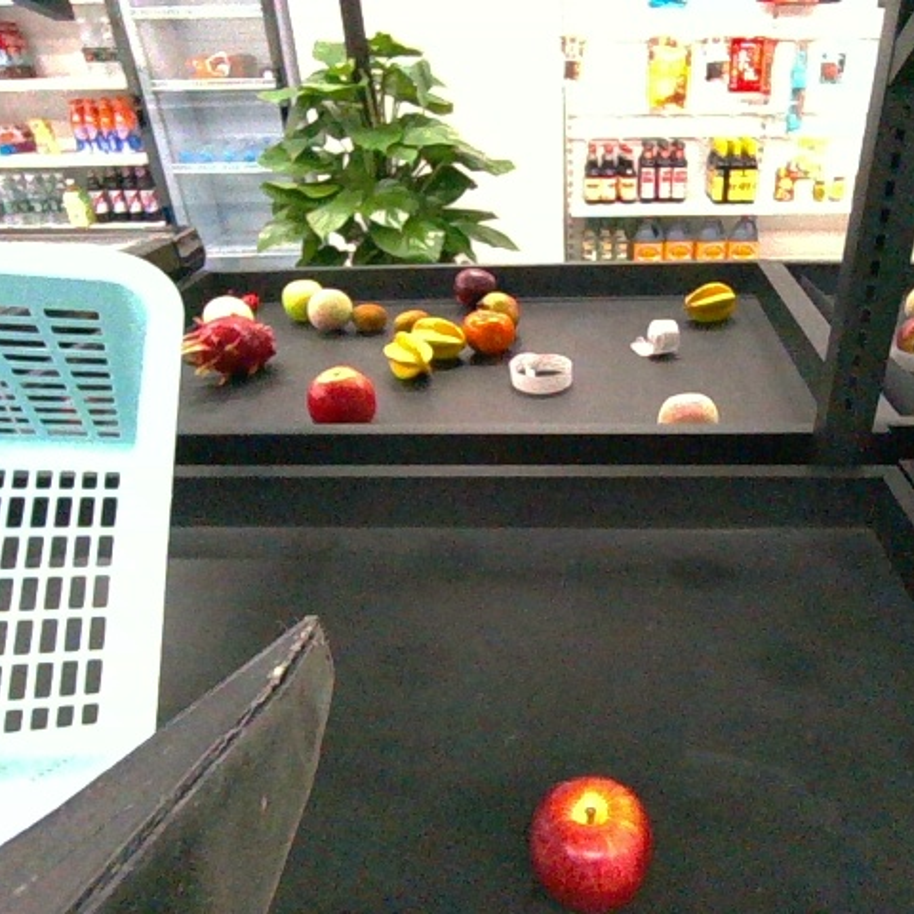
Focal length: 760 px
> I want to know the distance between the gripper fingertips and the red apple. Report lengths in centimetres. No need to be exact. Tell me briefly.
Measured from the fingertips, the red apple is 41 cm away.
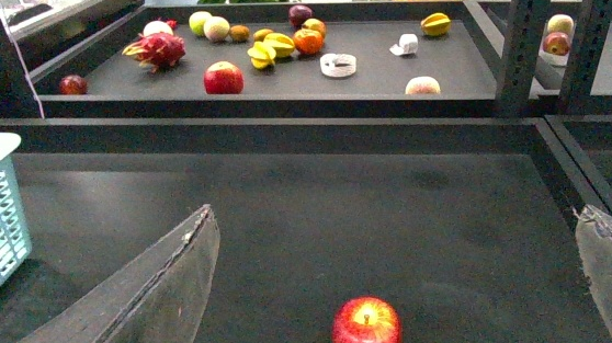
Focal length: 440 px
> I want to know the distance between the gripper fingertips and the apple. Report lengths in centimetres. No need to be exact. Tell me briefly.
Measured from the fingertips, the apple is 41 cm away.
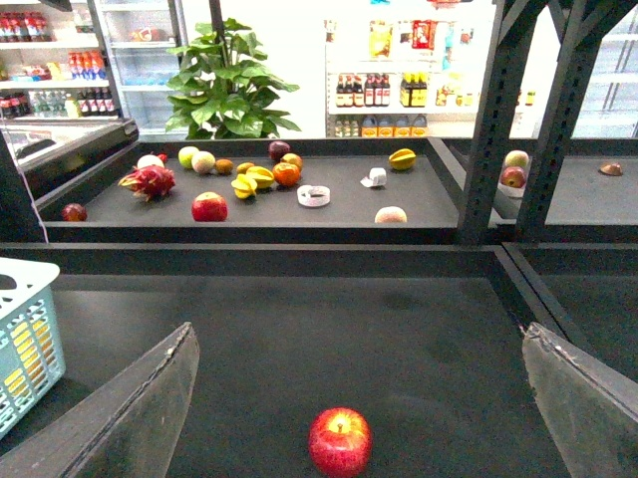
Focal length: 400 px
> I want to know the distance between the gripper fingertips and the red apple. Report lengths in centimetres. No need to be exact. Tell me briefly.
Measured from the fingertips, the red apple is 41 cm away.
